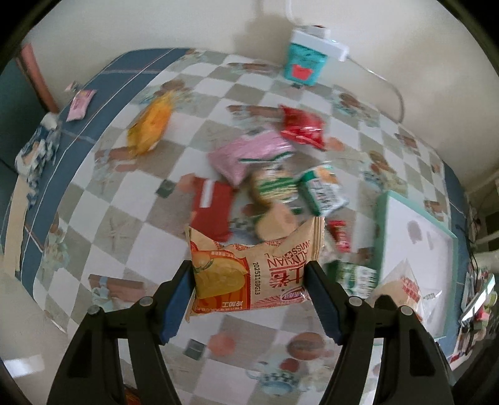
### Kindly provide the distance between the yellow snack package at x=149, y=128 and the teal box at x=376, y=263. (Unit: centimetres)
35.5

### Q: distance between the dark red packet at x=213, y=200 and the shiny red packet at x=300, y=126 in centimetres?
15.8

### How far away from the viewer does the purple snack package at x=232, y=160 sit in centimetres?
22.0

